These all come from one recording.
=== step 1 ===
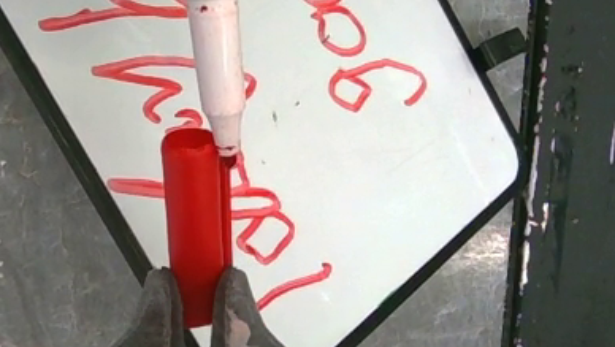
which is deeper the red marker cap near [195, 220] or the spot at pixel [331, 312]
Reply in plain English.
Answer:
The spot at pixel [331, 312] is further away.
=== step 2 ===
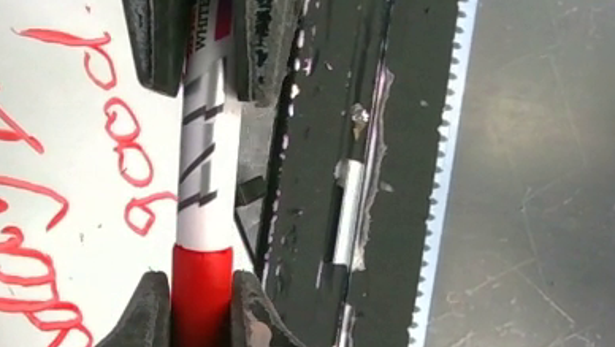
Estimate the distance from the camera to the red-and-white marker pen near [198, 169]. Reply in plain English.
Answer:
Somewhere near 11.3 centimeters.
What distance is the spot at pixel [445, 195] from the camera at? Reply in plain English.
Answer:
Approximately 49.6 centimeters.
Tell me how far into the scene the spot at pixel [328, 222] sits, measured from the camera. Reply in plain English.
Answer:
It's roughly 45.9 centimeters from the lens.
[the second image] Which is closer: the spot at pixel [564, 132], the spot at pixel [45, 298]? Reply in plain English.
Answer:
The spot at pixel [45, 298] is nearer.
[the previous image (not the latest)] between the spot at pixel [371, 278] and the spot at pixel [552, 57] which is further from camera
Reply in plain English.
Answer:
My answer is the spot at pixel [552, 57].
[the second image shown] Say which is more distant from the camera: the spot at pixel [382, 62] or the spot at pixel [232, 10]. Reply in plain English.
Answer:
Looks like the spot at pixel [382, 62].
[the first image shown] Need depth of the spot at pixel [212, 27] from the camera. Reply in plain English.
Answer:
That's 11.3 centimeters.
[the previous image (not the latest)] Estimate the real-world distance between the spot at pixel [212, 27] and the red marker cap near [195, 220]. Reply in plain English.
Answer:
Around 3.8 centimeters, point to point.
